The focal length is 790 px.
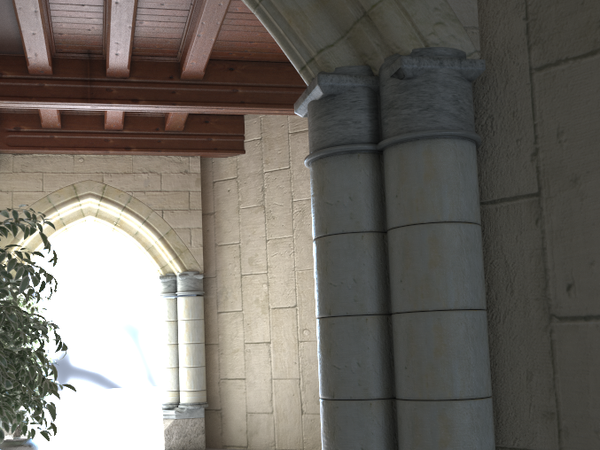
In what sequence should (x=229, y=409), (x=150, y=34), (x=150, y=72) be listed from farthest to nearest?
(x=229, y=409), (x=150, y=72), (x=150, y=34)

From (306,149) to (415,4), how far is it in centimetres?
538

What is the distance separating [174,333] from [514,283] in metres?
5.93

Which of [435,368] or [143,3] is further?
[143,3]

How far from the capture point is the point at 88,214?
7.73m

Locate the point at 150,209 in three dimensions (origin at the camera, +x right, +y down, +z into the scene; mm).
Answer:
(-1488, -154, 7748)

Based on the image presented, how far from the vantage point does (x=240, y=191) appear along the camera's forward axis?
26.0ft

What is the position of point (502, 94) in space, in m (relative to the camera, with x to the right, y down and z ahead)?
(0.56, -0.36, 2.25)

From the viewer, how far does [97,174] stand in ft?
25.2

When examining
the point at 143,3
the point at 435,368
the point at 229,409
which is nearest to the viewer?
the point at 435,368

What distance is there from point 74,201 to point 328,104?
5.75m

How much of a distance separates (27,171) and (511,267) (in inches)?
246

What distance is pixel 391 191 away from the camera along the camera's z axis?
7.16 feet

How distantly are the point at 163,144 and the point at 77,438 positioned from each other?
147 inches

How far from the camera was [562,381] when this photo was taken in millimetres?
2045

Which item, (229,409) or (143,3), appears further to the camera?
(229,409)

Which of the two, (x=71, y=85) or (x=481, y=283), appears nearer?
(x=481, y=283)

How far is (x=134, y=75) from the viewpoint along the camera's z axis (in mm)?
6262

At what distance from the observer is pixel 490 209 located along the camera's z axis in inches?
88.5

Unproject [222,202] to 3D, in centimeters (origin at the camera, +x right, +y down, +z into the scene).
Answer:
(-79, -23, 802)

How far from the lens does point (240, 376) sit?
25.2ft

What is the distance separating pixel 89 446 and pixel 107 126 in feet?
11.1

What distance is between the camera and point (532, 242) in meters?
2.14
